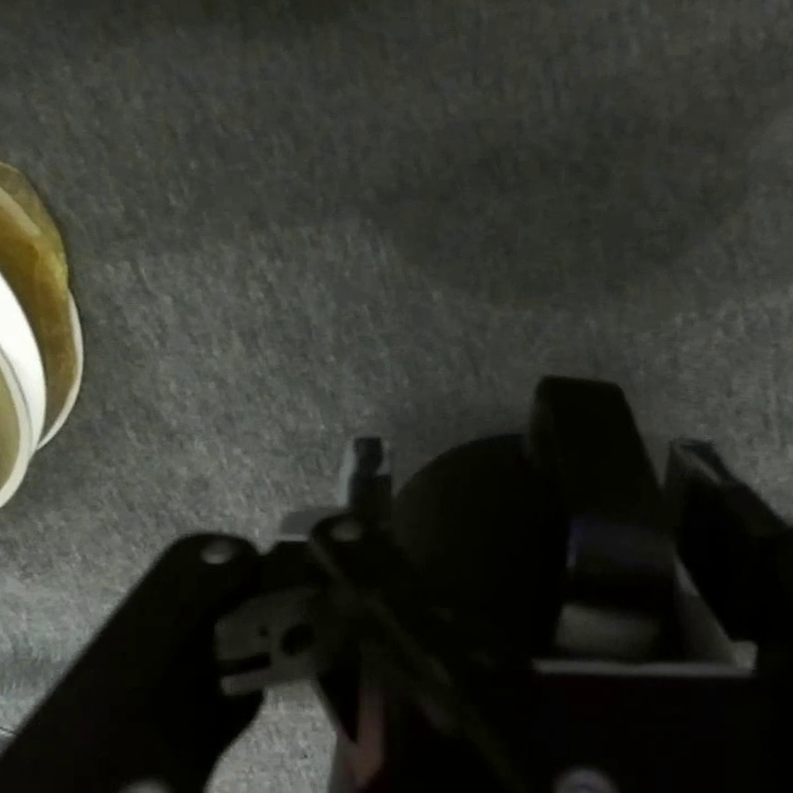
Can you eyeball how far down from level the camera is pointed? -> 62°
